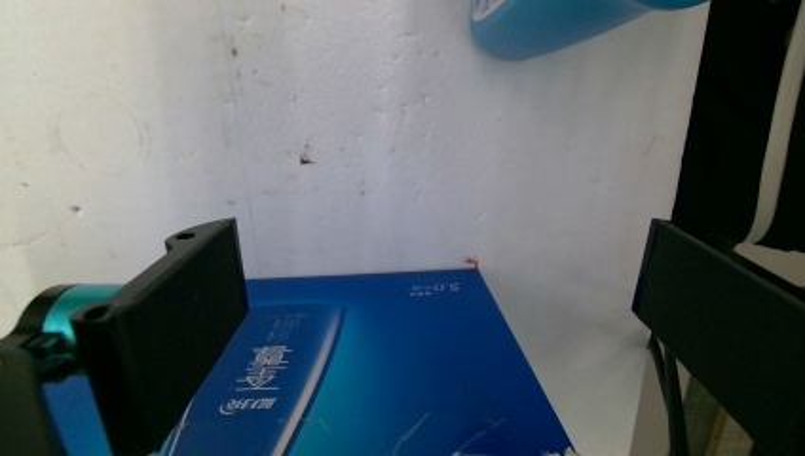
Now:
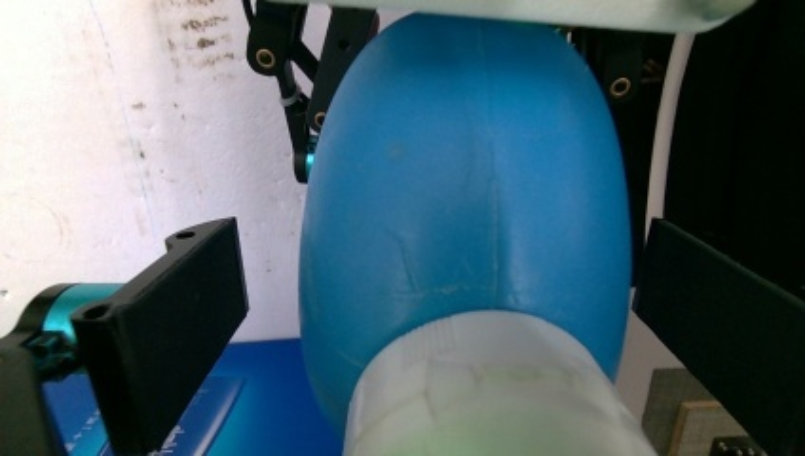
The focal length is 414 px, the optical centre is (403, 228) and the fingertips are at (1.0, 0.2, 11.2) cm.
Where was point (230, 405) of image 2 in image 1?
[337, 328]
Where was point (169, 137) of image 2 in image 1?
[266, 32]
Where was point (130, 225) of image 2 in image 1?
[215, 135]
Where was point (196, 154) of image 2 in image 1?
[294, 53]
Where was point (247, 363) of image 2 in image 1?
[341, 293]
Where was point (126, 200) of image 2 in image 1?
[213, 106]
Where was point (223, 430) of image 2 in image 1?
[337, 350]
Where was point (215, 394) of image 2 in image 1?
[316, 318]
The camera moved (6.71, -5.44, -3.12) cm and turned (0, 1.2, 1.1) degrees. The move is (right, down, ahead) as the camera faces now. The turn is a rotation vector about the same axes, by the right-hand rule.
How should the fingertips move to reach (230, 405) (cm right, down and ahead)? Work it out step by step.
In image 1: (337, 328)
Lens distortion: small
With the camera's turn undone = (337, 328) rotated by (0, -1.2, -1.1) degrees = (330, 330)
Parallax in x = 330 - 230 = 100 px
Pixels from centre = 330 - 403 = -73 px
Depth = (focal length × move right - pixels from centre × move ahead) / parallax = (414 × 6.71 - (-73) × (-3.12)) / 100 = (2777.94 - 227.76) / 100 = 2550.18 / 100 = 25.5 cm
Right of the camera = (x - centre x) × depth / focal length = (230 - 403) × 25.5 / 414 = -10.7 cm
Down from the camera = (y - centre y) × depth / focal length = (405 - 228) × 25.5 / 414 = 10.9 cm
Offset = (right, down, depth) - fingertips = (-10.7, 10.9, 25.5) - (1.0, 0.2, 11.2) = (-11.7, 10.7, 14.3) cm
Would closing now pinch that exact spot? no
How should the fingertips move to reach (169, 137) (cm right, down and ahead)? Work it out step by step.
In image 1: (266, 32)
Lens distortion: small
With the camera's turn undone = (266, 32) rotated by (0, -1.2, -1.1) degrees = (253, 33)
Parallax in y = 33 - 137 = -104 px
Pixels from centre = 33 - 228 = -195 px
Depth = (focal length × move down - pixels from centre × move ahead) / parallax = (414 × (-5.44) - (-195) × (-3.12)) / (-104) = (-2252.16 - 608.4) / (-104) = -2860.56 / (-104) = 27.5 cm
Right of the camera = (x - centre x) × depth / focal length = (169 - 403) × 27.5 / 414 = -15.5 cm
Down from the camera = (y - centre y) × depth / focal length = (137 - 228) × 27.5 / 414 = -6.0 cm
Offset = (right, down, depth) - fingertips = (-15.5, -6.0, 27.5) - (1.0, 0.2, 11.2) = (-16.5, -6.2, 16.3) cm
Would closing now pinch that exact spot? no
